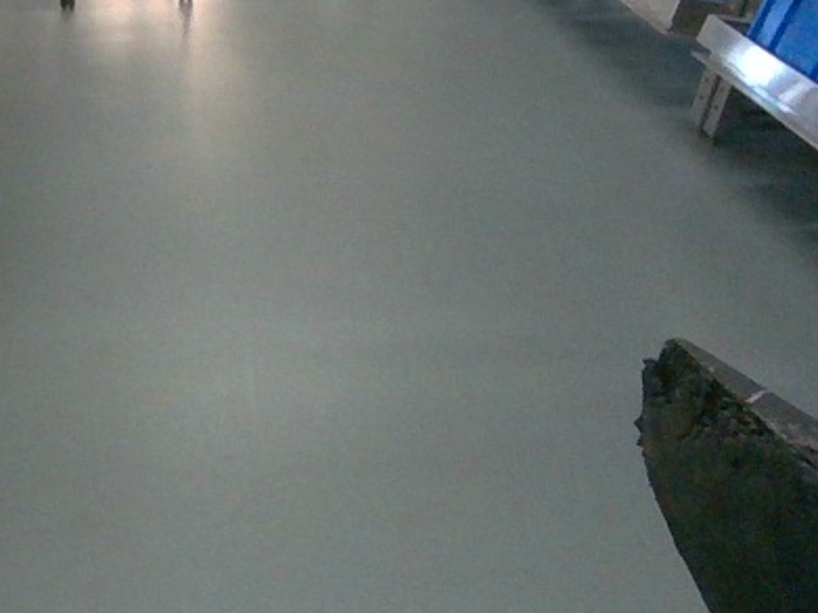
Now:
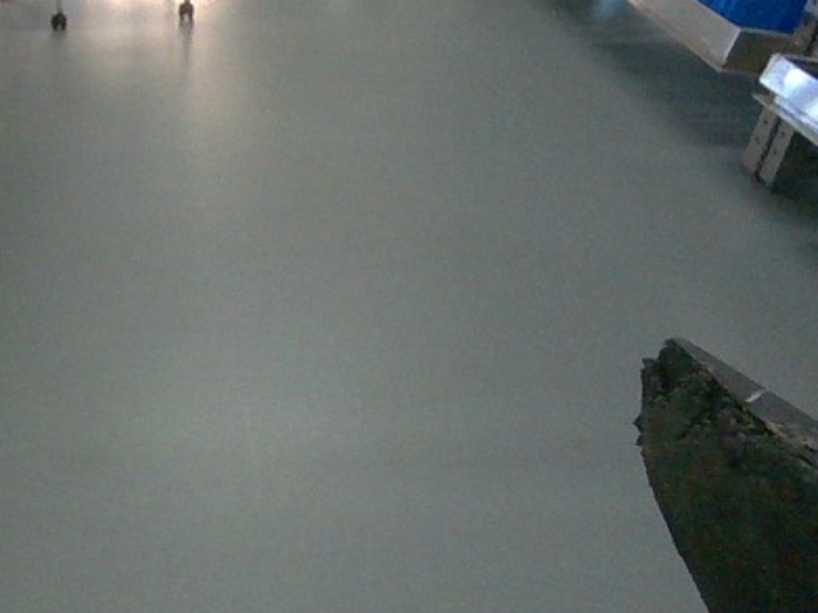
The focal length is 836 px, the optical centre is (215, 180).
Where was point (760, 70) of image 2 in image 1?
[698, 30]
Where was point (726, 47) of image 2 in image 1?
[670, 12]
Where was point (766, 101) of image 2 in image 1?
[704, 58]
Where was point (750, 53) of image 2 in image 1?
[690, 17]
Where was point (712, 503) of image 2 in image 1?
on the gripper
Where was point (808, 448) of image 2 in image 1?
on the gripper
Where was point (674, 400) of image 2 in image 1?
on the gripper
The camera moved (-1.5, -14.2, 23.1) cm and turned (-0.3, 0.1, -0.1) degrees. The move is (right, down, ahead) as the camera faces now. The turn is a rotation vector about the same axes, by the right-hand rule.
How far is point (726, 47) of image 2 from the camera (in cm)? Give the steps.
Same point in image 1: (670, 12)
Lens distortion: small
Corrected for the turn = (670, 12) rotated by (0.3, -0.1, 0.1) degrees = (669, 8)
Parallax in x = 669 - 726 = -57 px
Pixels from centre = 669 - 215 = 454 px
Depth = (focal length · move right - pixels from centre · move ahead) / parallax = (836 · (-1.5) - 454 · 23.1) / (-57) = (-1254 - 10487.4) / (-57) = -11741.4 / (-57) = 206.0 cm
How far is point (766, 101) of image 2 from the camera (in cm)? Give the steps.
Same point in image 1: (704, 58)
Lens distortion: small
Corrected for the turn = (704, 58) rotated by (0.3, -0.1, 0.1) degrees = (703, 55)
Parallax in x = 703 - 766 = -63 px
Pixels from centre = 703 - 215 = 488 px
Depth = (focal length · move right - pixels from centre · move ahead) / parallax = (836 · (-1.5) - 488 · 23.1) / (-63) = (-1254 - 11272.8) / (-63) = -12526.8 / (-63) = 198.8 cm
